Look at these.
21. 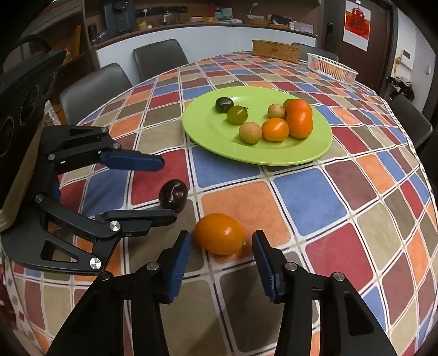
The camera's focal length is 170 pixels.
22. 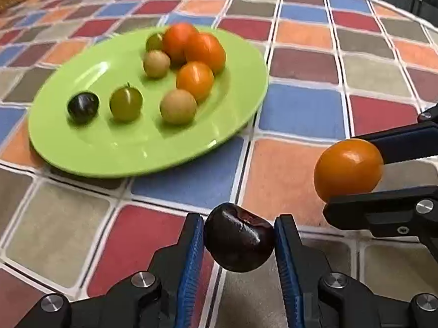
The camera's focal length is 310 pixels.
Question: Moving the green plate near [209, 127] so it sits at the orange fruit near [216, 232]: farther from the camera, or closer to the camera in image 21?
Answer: closer

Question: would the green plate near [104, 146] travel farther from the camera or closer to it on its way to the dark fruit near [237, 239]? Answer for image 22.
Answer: closer

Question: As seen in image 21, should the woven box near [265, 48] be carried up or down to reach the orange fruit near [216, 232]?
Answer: down

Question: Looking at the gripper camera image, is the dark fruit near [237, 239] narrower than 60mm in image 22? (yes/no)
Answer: Yes.

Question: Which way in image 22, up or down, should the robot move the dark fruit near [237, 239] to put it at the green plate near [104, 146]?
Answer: up

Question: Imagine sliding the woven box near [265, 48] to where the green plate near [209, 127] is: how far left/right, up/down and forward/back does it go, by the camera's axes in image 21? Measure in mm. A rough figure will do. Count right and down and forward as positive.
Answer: (-243, +643, -415)

